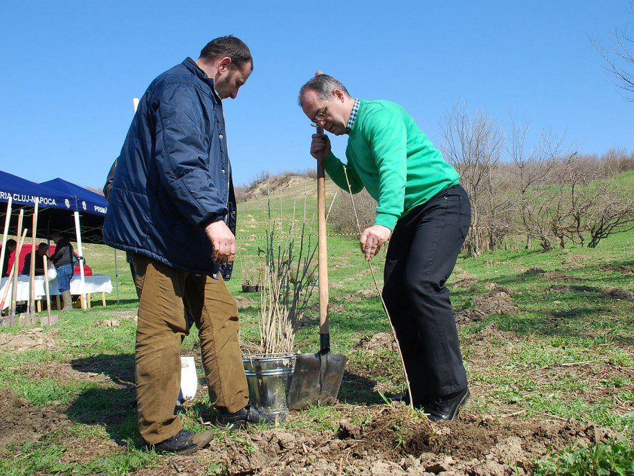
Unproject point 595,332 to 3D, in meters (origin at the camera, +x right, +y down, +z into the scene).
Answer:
(2.29, 0.78, 4.45)

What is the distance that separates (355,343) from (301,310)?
1.21 metres

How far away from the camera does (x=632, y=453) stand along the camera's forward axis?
71.4 inches

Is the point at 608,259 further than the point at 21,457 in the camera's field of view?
Yes

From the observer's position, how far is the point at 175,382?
2.54 meters

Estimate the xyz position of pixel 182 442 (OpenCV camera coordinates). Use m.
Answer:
(-0.62, 0.94, 2.49)

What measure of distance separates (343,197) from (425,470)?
21995mm

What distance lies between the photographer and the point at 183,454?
2475 mm

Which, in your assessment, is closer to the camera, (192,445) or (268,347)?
(192,445)

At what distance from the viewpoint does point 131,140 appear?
2.58 m

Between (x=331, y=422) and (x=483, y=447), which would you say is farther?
(x=331, y=422)

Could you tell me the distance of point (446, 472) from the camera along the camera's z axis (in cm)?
200

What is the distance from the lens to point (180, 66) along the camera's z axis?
8.88ft

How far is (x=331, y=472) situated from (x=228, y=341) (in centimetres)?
96

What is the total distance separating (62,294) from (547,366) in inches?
404

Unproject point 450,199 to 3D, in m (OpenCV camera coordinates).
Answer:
(0.71, -0.20, 2.87)

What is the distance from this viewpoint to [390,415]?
2422mm

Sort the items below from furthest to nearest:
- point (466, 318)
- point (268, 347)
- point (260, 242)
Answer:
point (260, 242)
point (466, 318)
point (268, 347)

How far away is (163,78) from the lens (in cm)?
258

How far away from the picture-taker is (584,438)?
7.10ft

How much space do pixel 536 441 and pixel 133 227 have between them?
1.96m

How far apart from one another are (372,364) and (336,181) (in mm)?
1426

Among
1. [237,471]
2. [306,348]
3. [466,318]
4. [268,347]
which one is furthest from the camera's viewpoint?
[466,318]
